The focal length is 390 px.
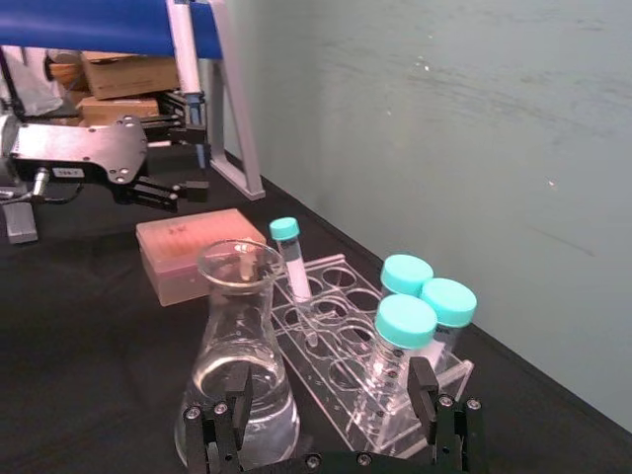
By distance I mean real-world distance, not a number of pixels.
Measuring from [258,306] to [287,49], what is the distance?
45.01 inches

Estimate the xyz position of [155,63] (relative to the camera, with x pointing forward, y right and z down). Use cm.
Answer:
(167.1, -68.8, -75.6)

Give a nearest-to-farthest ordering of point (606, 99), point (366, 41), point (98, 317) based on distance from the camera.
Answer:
point (98, 317) → point (606, 99) → point (366, 41)

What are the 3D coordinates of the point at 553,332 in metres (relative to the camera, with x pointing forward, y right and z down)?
(0.723, 0.448, 0.177)

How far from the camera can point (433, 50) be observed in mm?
783

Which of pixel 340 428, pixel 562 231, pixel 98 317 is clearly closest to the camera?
pixel 340 428

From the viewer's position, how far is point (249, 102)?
143.5 cm

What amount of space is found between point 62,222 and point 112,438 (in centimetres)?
33.7

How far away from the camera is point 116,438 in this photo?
267mm

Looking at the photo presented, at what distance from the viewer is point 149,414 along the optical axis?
0.938 ft

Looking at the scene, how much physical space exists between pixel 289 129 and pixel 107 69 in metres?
0.918

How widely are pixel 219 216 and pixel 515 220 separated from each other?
0.563 m

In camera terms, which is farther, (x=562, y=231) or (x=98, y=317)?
(x=562, y=231)

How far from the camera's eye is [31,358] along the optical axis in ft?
1.039

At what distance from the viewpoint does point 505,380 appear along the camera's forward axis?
1.144ft

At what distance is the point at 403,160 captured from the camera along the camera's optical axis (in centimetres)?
91.5

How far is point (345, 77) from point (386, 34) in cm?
16.7

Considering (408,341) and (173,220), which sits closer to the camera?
(408,341)

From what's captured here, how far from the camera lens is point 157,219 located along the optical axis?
534mm

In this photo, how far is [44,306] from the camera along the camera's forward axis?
0.369m

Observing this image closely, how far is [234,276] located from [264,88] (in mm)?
1244

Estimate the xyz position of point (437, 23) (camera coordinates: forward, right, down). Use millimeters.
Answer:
(761, 244, -425)

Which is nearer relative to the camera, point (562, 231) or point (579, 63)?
point (579, 63)
